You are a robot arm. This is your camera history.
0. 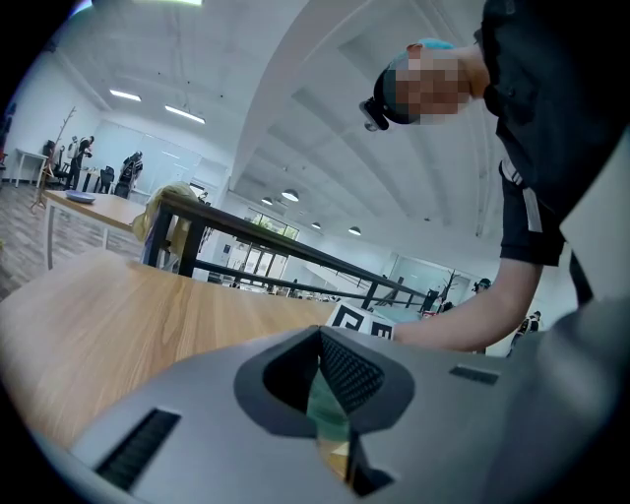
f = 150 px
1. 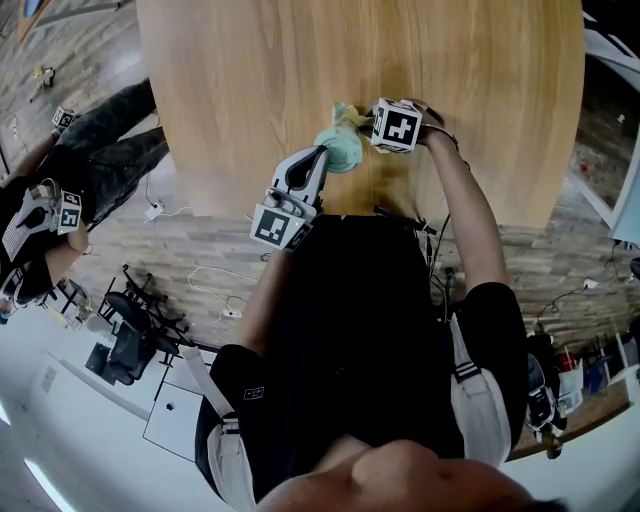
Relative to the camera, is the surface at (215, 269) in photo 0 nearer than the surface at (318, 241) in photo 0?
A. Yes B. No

A. Yes

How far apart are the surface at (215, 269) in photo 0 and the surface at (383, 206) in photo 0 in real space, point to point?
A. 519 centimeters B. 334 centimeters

A. 519 centimeters

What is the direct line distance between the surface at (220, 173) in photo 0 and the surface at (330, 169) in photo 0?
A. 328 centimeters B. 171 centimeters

A. 328 centimeters

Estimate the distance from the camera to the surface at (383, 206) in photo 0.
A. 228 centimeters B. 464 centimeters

B. 464 centimeters

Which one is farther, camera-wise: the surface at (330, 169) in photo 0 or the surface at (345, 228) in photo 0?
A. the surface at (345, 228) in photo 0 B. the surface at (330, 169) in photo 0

A. the surface at (345, 228) in photo 0

